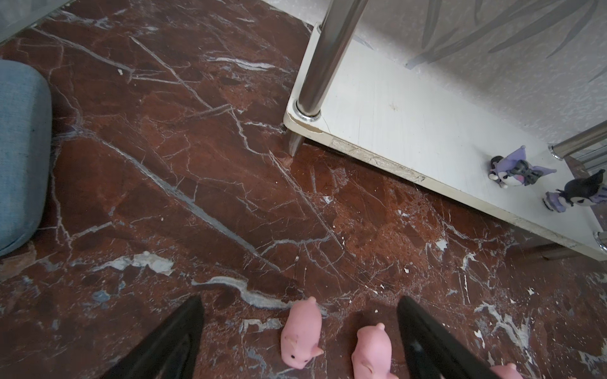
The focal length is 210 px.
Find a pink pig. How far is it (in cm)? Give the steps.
Position in the image: (300, 336)
Edge pixels: (281, 334), (320, 332)
Apparent size = √((320 - 281)² + (334 - 332)²) = 39 px
Real size ≈ 3.2 cm
Distance from the camera = focal length · real size / apparent size = 210 · 3.2 / 39 = 17.2 cm
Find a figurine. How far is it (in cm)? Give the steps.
Position in the image: (513, 171)
Edge pixels: (513, 151), (527, 185)
Apparent size = √((527 - 513)² + (185 - 151)²) = 37 px
Real size ≈ 4.2 cm
Distance from the camera = focal length · real size / apparent size = 210 · 4.2 / 37 = 23.8 cm
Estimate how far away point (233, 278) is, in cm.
19.4
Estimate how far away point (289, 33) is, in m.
0.40
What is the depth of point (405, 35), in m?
0.46
